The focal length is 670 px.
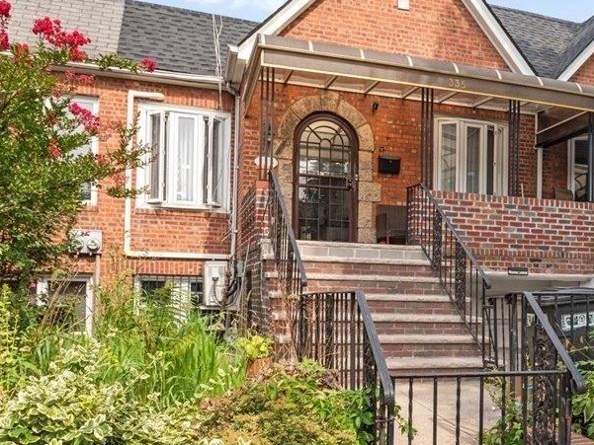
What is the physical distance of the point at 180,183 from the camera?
11187 millimetres

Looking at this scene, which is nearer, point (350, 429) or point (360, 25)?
point (350, 429)

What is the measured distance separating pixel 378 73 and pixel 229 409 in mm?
6617

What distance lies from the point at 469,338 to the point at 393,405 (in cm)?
360

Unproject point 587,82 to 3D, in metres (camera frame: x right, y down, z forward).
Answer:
(5.60, -2.74, 12.46)

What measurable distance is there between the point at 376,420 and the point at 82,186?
9.71ft

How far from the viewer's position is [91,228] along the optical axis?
11.0 meters

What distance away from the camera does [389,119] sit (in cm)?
1135

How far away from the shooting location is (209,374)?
170 inches

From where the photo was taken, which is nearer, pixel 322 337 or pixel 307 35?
pixel 322 337

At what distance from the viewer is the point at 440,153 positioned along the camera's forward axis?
452 inches

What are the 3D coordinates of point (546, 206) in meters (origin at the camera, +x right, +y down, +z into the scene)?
(3.78, -0.26, 9.77)

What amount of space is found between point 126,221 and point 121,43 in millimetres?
3014

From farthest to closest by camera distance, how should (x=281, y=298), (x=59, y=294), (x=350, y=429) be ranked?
(x=281, y=298), (x=59, y=294), (x=350, y=429)

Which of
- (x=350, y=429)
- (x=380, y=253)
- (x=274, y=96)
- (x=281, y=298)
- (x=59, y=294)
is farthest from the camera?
(x=274, y=96)

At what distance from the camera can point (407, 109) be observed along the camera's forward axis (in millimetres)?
11408

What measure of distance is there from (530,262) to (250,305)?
4165mm

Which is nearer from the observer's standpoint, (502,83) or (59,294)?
(59,294)

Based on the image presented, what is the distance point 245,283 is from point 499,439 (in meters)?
5.20

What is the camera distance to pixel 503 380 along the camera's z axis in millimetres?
3787

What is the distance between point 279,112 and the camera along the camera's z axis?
1092cm

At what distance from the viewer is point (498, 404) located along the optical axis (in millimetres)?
4654

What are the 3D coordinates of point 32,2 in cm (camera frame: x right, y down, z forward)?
(-442, -372, 1279)
